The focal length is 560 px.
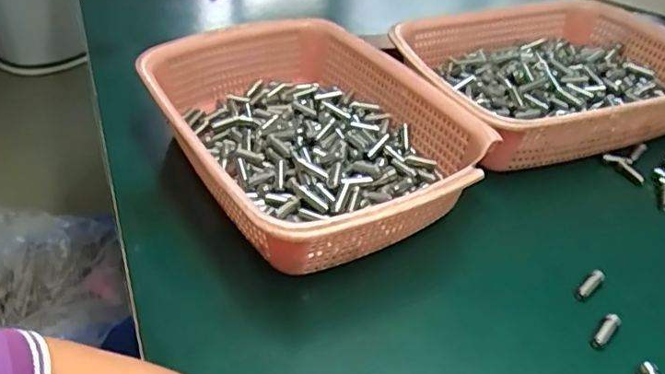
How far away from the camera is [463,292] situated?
401 mm

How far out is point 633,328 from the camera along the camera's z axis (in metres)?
0.392

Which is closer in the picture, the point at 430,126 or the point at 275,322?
the point at 275,322

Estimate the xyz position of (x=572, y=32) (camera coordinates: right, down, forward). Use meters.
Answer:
(0.288, -0.186, 0.680)

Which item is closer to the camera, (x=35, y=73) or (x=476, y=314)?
(x=476, y=314)

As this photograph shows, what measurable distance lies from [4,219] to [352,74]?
897 millimetres

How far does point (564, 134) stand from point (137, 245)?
14.44 inches

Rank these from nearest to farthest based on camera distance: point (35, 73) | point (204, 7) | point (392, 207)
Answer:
point (392, 207) < point (204, 7) < point (35, 73)

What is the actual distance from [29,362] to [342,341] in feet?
0.624

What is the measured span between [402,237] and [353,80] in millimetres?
199

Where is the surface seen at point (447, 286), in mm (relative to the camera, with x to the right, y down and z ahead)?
(80, 70, 404)

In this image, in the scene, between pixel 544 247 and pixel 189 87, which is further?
pixel 189 87

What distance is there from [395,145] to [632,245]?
0.668ft

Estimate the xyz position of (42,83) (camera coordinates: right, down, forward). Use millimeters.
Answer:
(-1112, -397, 2084)

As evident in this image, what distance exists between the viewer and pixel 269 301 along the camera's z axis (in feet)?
1.328

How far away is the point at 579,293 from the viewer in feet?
1.351

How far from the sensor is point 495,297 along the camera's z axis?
0.400 meters

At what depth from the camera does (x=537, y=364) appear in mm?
369

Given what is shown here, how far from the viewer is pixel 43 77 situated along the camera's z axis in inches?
82.08

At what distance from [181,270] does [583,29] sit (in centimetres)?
55.0

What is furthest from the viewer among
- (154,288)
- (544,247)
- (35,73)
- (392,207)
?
(35,73)

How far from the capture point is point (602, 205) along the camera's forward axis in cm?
49.8

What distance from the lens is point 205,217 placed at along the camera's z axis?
1.458 ft
